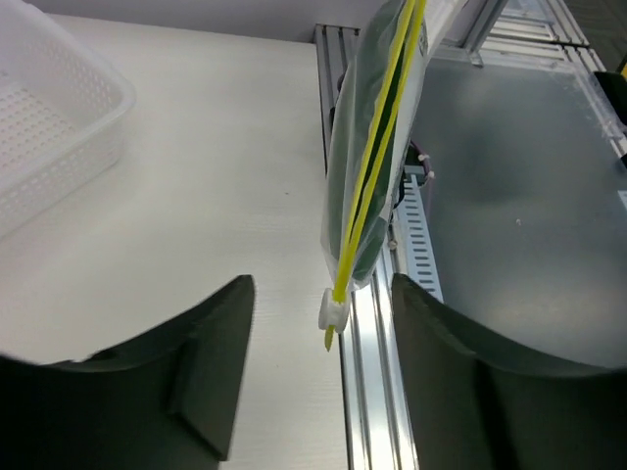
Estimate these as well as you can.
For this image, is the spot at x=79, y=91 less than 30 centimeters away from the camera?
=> no
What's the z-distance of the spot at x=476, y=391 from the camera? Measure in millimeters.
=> roughly 65 millimeters
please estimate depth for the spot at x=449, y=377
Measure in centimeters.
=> roughly 8 centimeters
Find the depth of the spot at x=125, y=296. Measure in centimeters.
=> roughly 40 centimeters
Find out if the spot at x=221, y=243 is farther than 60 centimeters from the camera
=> no
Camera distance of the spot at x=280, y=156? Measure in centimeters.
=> roughly 53 centimeters
